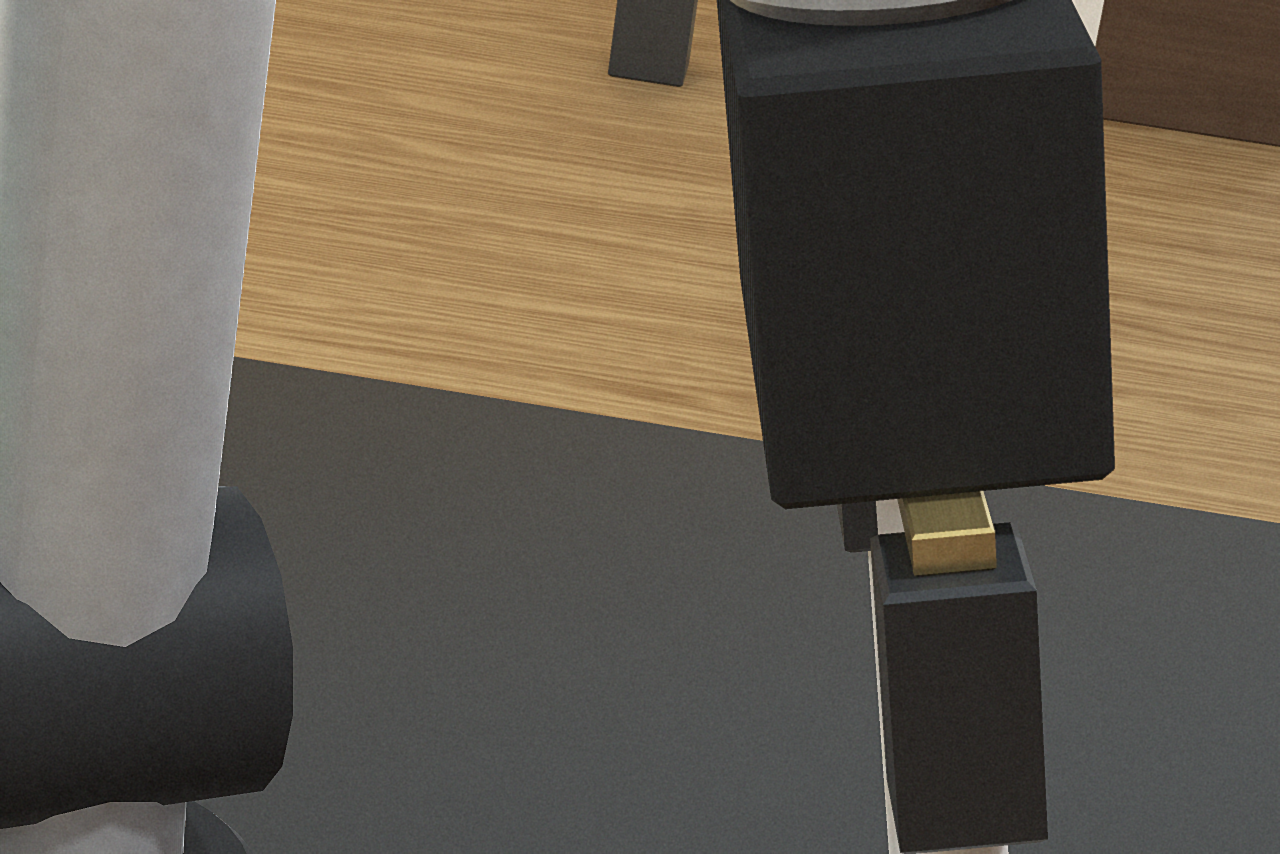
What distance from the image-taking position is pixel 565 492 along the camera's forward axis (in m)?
1.28

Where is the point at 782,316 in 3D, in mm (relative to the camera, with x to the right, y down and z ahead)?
(18, -14, 404)

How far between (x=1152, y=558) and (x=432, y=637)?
0.31 metres

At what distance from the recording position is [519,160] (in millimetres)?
3597

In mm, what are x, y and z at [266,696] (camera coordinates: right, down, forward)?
(-103, 75, 896)

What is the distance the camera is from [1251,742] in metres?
1.17

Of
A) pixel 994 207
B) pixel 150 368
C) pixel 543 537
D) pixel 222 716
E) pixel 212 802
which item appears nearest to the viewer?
pixel 994 207

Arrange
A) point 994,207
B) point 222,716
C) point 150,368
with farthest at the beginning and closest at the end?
point 222,716 > point 150,368 > point 994,207

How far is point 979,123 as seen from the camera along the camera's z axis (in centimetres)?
39.4

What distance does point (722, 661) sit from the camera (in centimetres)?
117.7

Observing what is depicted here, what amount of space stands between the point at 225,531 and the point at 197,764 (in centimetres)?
6.5

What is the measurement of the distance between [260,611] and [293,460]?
1.272 feet

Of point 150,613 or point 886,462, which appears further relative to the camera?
point 150,613

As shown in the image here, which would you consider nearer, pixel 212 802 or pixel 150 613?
pixel 150 613

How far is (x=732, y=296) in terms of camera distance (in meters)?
3.33

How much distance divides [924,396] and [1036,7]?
5.1cm

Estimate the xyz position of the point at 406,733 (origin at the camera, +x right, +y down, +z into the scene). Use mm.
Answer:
(-80, 105, 1105)

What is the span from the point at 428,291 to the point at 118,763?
2.37m

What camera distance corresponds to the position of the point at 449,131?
3651mm

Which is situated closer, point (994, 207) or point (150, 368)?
point (994, 207)

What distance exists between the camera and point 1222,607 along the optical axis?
126.6 cm

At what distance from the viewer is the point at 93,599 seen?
865mm

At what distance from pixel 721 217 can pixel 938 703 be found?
3119mm
